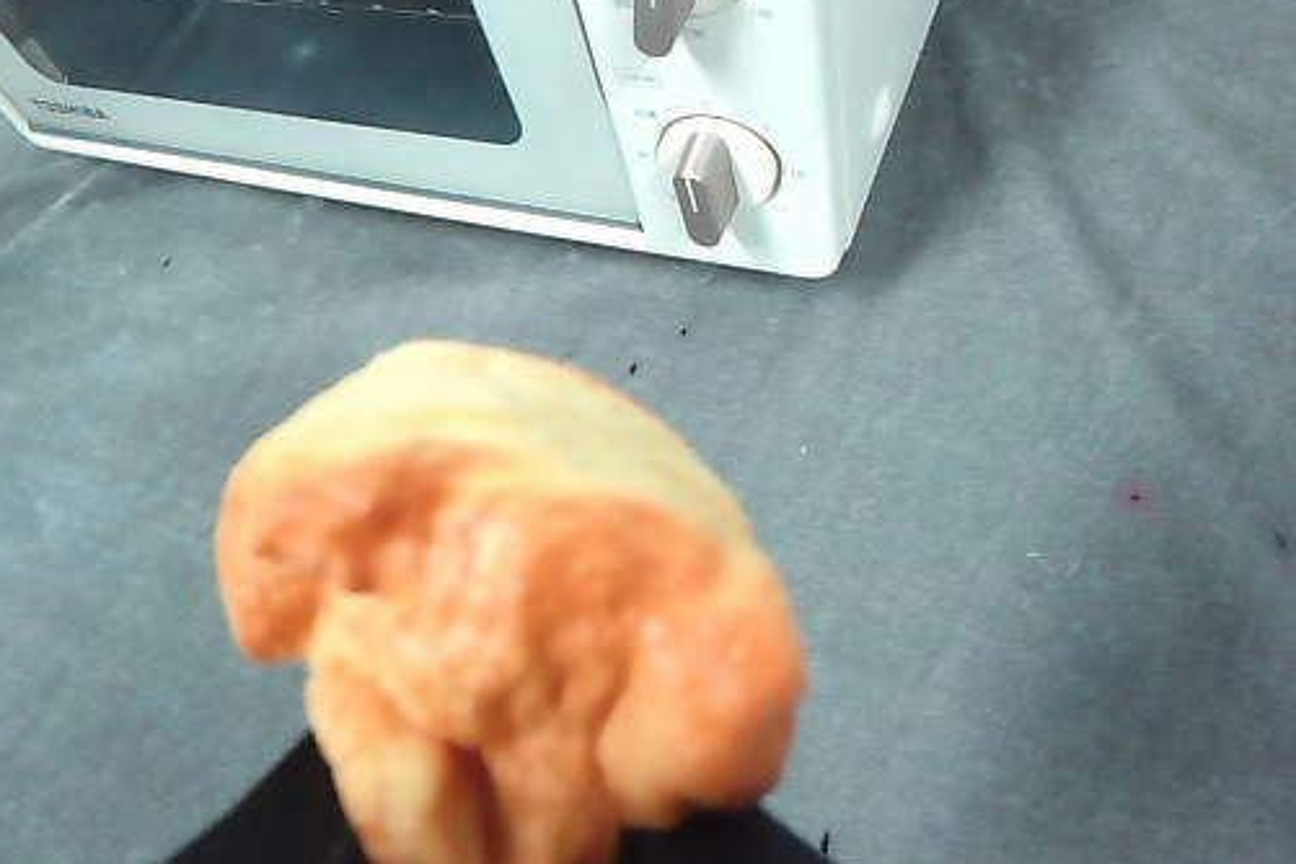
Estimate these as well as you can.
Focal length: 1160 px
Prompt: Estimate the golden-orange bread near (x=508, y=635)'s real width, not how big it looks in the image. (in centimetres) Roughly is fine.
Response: 4 centimetres

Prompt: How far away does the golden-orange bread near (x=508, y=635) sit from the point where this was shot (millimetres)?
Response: 77 millimetres

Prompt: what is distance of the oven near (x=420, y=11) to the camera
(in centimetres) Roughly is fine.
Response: 34 centimetres

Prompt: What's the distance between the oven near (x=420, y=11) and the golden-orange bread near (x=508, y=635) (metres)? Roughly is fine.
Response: 0.30 metres

